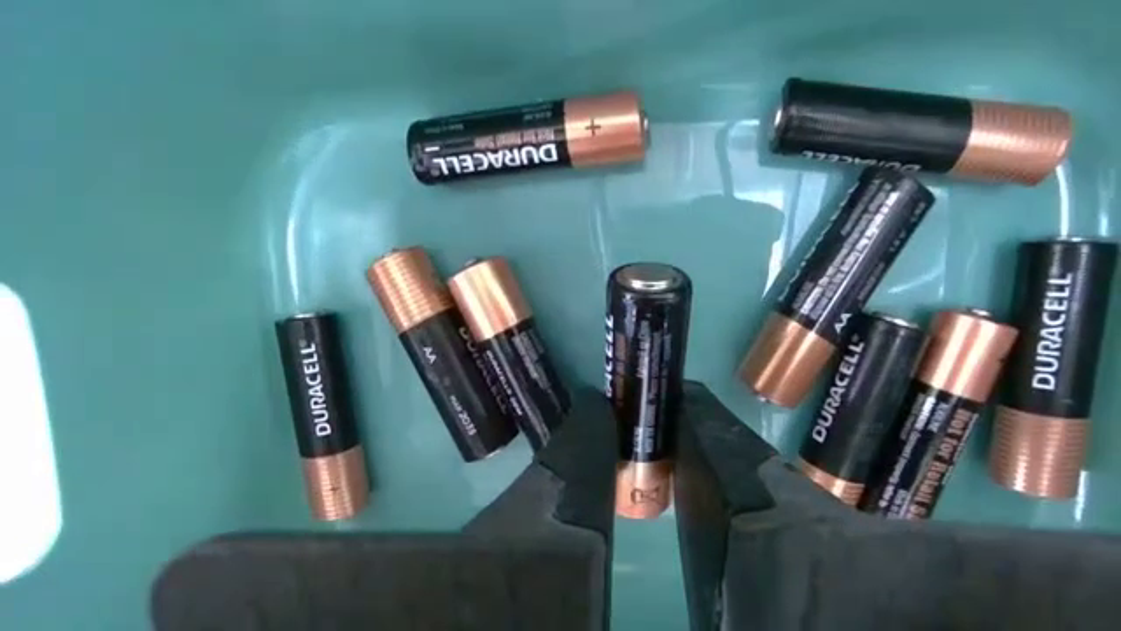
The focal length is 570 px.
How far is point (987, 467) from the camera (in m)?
0.11
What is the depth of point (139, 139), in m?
0.10
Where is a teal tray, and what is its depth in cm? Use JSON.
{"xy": [212, 193], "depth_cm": 11.9}
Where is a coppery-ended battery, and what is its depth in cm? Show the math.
Pixel: (578, 132)
Edge pixels: (409, 154), (647, 124)
Apparent size = √((647 - 409)² + (154 - 124)²) = 240 px
Real size ≈ 4.9 cm
Depth = focal length × real size / apparent size = 570 × 4.9 / 240 = 11.6 cm
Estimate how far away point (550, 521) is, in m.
0.06
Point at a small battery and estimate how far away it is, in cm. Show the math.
Pixel: (843, 269)
Edge pixels: (760, 394), (904, 175)
Apparent size = √((904 - 760)² + (394 - 175)²) = 262 px
Real size ≈ 4.8 cm
Depth = focal length × real size / apparent size = 570 × 4.8 / 262 = 10.4 cm
